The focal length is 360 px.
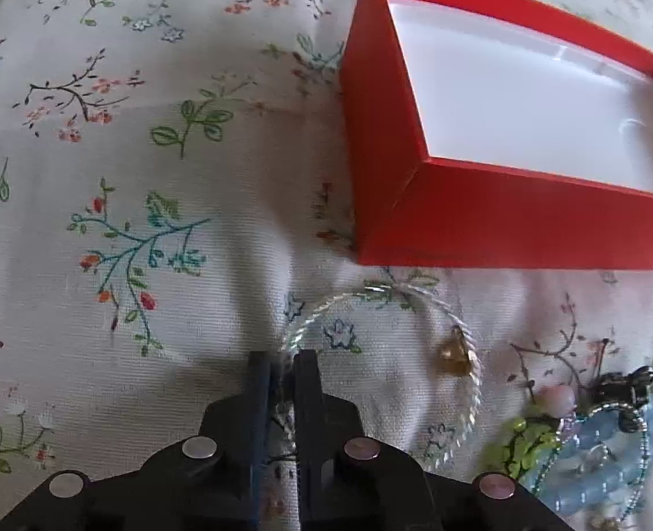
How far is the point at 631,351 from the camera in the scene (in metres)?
0.15

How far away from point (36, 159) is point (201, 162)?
66 millimetres

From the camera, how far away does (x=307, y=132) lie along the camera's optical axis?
0.494 feet

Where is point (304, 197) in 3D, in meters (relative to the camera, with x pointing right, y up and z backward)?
(-0.007, 0.023, -0.141)

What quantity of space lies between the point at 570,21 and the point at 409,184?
0.425 ft

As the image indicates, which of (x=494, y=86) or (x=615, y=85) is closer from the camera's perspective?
(x=494, y=86)

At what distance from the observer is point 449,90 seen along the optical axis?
5.12 inches

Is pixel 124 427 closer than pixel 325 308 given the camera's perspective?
Yes

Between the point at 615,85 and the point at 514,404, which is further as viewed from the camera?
the point at 615,85

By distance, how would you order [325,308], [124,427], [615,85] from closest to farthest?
[124,427], [325,308], [615,85]

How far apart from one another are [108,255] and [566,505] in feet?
0.60

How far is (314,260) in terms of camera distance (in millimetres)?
133

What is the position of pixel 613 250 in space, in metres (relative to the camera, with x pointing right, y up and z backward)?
(0.112, 0.004, -0.139)

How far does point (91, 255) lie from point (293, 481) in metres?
0.09

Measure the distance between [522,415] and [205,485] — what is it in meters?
0.11

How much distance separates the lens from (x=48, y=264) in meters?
0.12

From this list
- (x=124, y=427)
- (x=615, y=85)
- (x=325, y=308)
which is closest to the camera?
(x=124, y=427)

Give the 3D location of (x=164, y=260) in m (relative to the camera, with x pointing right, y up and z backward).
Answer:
(-0.048, 0.001, -0.120)

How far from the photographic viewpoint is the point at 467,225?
0.380ft

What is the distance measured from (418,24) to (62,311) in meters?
0.16

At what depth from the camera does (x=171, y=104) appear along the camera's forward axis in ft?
0.45

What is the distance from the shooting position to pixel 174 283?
0.12 m

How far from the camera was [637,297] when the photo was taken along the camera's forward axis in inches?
6.18
